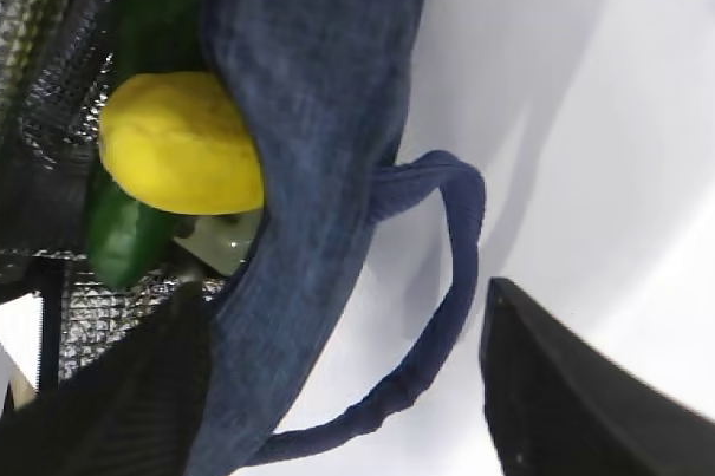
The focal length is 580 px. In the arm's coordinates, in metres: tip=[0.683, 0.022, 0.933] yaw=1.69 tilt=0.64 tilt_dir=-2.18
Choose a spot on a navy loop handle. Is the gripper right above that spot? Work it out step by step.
Navy loop handle: at (403, 187)
Spot straight below the gripper: (500, 252)
Gap right in the picture: about 0.002 m
Gap up in the picture: about 0.028 m
Picture right, in the arm's axes = (cos(yaw), sin(yaw)) = (cos(1.69), sin(1.69)) = (-0.119, 0.993)
Picture up, in the arm's axes = (-sin(yaw), cos(yaw)) = (-0.993, -0.119)
Move = gap right * picture right + gap up * picture up = 0.002 * (-0.119, 0.993) + 0.028 * (-0.993, -0.119) = (-0.028, -0.001) m
New position = tip + move = (0.683, 0.022) + (-0.028, -0.001) = (0.655, 0.021) m
Distance to move = sqrt((-0.028)^2 + (-0.001)^2) = 0.028 m
Lined up (within 0.02 m)? 0.028 >= 0.02, so no
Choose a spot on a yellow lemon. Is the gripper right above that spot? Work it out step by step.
Yellow lemon: at (176, 148)
Spot straight below the gripper: (500, 252)
Gap right in the picture: about -0.064 m
Gap up in the picture: about 0.040 m
Picture right, in the arm's axes = (cos(yaw), sin(yaw)) = (cos(1.69), sin(1.69)) = (-0.119, 0.993)
Picture up, in the arm's axes = (-sin(yaw), cos(yaw)) = (-0.993, -0.119)
Move = gap right * picture right + gap up * picture up = -0.064 * (-0.119, 0.993) + 0.040 * (-0.993, -0.119) = (-0.032, -0.068) m
New position = tip + move = (0.683, 0.022) + (-0.032, -0.068) = (0.651, -0.046) m
Distance to move = sqrt((-0.032)^2 + (-0.068)^2) = 0.075 m
Lined up (within 0.02 m)? 0.075 >= 0.02, so no
